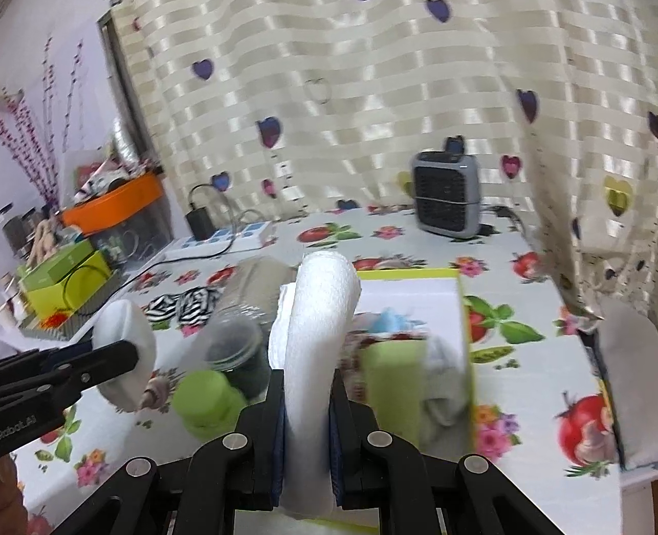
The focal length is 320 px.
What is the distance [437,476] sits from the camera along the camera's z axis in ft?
0.218

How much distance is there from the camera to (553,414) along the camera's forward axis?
19.3 cm

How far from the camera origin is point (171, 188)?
761 mm

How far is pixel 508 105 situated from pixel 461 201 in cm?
25.8

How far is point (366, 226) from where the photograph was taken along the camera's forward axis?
0.591 metres

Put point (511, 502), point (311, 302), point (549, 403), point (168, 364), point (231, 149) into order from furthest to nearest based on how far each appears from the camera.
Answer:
point (231, 149) → point (168, 364) → point (549, 403) → point (311, 302) → point (511, 502)

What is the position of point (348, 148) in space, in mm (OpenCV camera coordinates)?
(41, -234, 586)

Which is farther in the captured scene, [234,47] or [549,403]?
[234,47]

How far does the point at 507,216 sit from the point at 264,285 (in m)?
0.468

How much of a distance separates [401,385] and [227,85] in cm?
64.9

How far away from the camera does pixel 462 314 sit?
308 millimetres

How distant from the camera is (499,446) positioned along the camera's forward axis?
0.188 metres

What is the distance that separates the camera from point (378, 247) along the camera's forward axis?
1.667ft

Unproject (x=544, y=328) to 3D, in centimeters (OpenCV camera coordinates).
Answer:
(23.2, 5.8, 27.5)

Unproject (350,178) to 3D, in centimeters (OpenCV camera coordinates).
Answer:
(4.6, -18.2, 62.6)

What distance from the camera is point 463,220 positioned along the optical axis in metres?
0.448

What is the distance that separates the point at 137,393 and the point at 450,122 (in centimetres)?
61.0

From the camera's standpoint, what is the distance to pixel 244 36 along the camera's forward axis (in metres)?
0.475

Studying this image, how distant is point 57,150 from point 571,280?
1382 millimetres

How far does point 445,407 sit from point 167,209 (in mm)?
842

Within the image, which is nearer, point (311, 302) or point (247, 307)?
point (311, 302)

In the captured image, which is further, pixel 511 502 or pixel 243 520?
pixel 243 520

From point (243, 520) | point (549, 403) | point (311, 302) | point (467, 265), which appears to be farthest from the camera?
point (467, 265)
